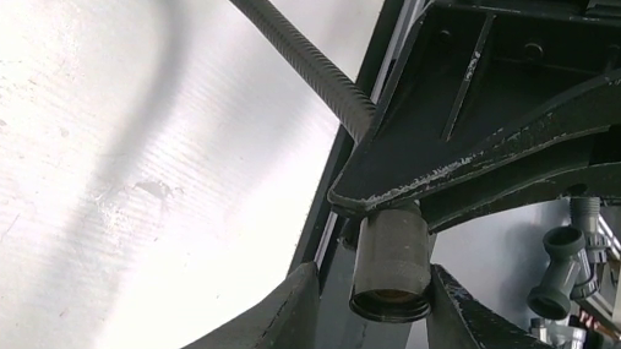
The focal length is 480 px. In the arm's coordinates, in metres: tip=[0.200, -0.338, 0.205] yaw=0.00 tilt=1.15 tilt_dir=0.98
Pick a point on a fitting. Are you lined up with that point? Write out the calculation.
Fitting: pixel (391, 281)
Spot straight below the gripper: (113, 244)
Gap right in the image ≈ -0.013 m, ignoring height (the point only appears right of the landing spot because of the viewpoint)
Gap up in the image ≈ 0.001 m
Image right, in the arm's axes = (cos(yaw), sin(yaw)) = (cos(0.00), sin(0.00)) = (1.000, 0.000)
Image up, in the arm's axes = (-sin(yaw), cos(yaw)) = (0.000, 1.000)
Move = gap right × image right + gap up × image up = -0.013 × (1.000, 0.000) + 0.001 × (0.000, 1.000) = (-0.013, 0.001) m
Goal = tip + move = (0.200, -0.338) + (-0.013, 0.001) = (0.187, -0.337) m
Length of the move = √((-0.013)² + 0.001²) = 0.013 m
Lined up (within 0.02 m)? 0.013 < 0.02, so yes
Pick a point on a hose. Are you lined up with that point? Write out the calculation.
Hose: pixel (353, 107)
Spot straight below the gripper: (113, 244)
Gap right in the image ≈ 0.013 m
Gap up in the image ≈ 0.056 m
Image right, in the arm's axes = (cos(yaw), sin(yaw)) = (cos(0.00), sin(0.00)) = (1.000, 0.000)
Image up, in the arm's axes = (-sin(yaw), cos(yaw)) = (0.000, 1.000)
Move = gap right × image right + gap up × image up = 0.013 × (1.000, 0.000) + 0.056 × (0.000, 1.000) = (0.013, 0.056) m
Goal = tip + move = (0.200, -0.338) + (0.013, 0.056) = (0.213, -0.282) m
Length of the move = √(0.013² + 0.056²) = 0.057 m
Lined up (within 0.02 m)? 0.057 ≥ 0.02, so no
